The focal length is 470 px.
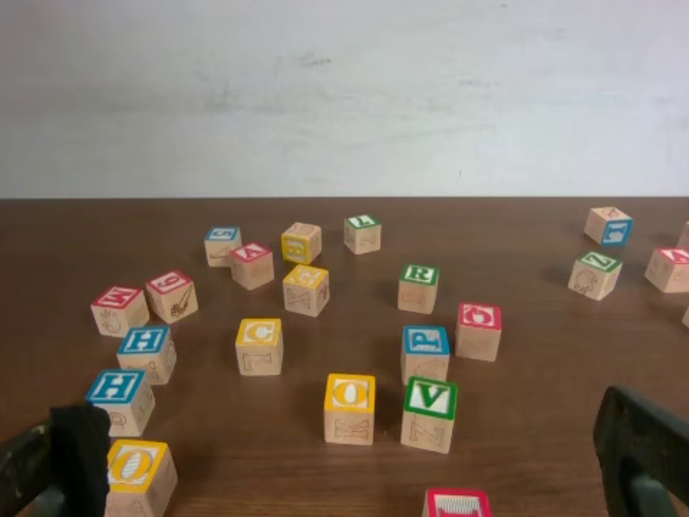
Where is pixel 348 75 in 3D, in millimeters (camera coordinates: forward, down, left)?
(550, -216, -4)

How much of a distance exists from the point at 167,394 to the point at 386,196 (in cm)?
39.6

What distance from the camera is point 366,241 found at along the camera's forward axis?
19.45 inches

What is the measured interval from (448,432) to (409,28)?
43.9 centimetres

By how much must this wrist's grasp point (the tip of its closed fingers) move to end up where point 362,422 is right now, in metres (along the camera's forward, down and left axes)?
(0.185, 0.065, -0.013)

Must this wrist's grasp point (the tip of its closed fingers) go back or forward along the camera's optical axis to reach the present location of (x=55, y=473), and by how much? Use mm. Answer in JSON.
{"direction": "back", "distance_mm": 19}

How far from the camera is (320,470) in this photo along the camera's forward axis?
10.82 inches

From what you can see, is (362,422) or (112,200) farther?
(112,200)

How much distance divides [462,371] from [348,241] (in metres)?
0.204

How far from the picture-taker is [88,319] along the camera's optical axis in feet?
1.317

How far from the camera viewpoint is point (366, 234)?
0.490 meters

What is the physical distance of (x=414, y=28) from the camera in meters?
0.523

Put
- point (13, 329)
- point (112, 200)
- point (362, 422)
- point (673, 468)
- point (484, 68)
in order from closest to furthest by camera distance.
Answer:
point (673, 468) < point (362, 422) < point (13, 329) < point (484, 68) < point (112, 200)

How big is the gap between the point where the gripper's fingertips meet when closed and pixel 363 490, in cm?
19.6

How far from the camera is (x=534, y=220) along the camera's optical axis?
566 mm

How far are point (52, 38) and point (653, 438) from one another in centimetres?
66.4

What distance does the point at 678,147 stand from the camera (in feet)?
1.934

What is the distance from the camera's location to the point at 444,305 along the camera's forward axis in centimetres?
41.9

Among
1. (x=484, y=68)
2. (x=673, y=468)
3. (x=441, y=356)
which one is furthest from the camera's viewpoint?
(x=484, y=68)

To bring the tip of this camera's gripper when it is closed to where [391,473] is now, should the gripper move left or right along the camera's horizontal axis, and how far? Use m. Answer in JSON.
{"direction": "right", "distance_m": 0.030}

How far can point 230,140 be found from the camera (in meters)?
0.591

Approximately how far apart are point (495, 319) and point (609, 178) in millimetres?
384

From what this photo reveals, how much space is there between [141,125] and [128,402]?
0.416 m

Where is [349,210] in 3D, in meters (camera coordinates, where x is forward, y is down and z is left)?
(0.595, -0.061, -0.006)

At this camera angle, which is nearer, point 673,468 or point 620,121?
point 673,468

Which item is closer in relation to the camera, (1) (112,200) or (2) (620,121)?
(2) (620,121)

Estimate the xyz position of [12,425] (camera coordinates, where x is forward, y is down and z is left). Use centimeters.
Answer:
(30.2, 11.1, 22.0)
